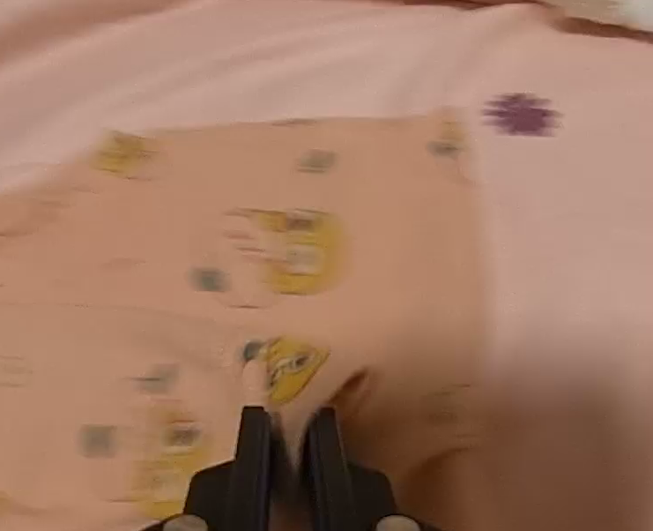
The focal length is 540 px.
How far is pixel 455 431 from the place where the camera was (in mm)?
126

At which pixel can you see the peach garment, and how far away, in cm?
(76,322), 16.8 cm

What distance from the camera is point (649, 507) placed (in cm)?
10.2

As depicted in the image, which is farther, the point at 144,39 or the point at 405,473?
the point at 144,39

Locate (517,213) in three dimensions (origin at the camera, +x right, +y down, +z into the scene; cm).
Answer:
(5.8, -1.6, 15.8)

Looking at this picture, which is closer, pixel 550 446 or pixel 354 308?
pixel 550 446

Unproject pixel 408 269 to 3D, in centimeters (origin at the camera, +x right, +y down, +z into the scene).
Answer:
(2.4, 0.1, 15.5)

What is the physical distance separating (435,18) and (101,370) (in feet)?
0.63

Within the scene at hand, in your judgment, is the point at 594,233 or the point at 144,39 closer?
the point at 594,233

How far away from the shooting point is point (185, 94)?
0.23 m

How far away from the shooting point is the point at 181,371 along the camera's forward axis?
0.488 ft

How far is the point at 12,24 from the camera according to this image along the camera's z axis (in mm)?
293

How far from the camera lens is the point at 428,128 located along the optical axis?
7.26 inches

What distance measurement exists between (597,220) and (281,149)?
4.44 inches

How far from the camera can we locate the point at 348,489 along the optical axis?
0.295ft

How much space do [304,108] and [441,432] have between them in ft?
0.44

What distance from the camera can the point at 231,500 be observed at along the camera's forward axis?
0.279ft

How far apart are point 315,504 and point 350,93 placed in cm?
15.9
